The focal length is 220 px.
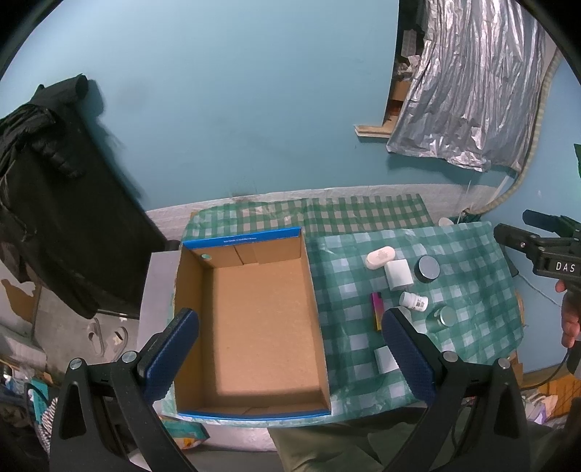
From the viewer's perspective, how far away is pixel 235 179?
0.886 m

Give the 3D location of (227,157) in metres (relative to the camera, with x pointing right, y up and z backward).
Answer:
(-0.234, 0.330, -0.783)

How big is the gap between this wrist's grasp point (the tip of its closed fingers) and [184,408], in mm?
294

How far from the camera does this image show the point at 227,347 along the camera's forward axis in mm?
383

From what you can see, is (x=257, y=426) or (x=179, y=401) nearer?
(x=179, y=401)

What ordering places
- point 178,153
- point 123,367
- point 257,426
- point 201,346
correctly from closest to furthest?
point 123,367 < point 257,426 < point 201,346 < point 178,153

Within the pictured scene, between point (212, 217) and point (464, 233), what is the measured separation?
0.979 metres

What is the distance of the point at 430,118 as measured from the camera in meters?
0.600

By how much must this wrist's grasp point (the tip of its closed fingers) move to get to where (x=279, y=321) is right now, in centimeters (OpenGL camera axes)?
(-1.7, -11.3, -27.7)

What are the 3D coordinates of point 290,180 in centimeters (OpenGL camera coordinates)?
(0.7, 27.0, -91.4)

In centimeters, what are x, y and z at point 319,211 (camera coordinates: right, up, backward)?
(13.0, 14.3, -94.5)

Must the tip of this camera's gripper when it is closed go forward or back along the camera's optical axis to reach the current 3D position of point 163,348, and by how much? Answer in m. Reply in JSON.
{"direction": "back", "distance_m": 0.058}

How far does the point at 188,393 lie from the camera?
0.277 metres

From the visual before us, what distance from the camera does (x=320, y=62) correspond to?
491 mm

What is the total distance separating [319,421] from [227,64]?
0.885 m

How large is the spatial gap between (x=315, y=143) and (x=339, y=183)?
24.7 cm

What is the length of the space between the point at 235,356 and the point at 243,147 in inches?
26.93

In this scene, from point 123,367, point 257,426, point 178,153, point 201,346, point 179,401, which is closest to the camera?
point 123,367

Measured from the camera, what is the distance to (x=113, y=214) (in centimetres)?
72.2

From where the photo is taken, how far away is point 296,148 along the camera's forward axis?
0.775m

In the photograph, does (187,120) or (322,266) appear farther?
(187,120)

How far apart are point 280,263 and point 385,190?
75.2 cm

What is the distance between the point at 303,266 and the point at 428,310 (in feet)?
0.954

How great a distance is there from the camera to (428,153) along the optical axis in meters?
0.698

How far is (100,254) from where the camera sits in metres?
0.631

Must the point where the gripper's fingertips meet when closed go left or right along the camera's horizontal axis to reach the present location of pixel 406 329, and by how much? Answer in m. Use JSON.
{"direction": "right", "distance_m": 0.053}

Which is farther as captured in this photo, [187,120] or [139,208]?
[139,208]
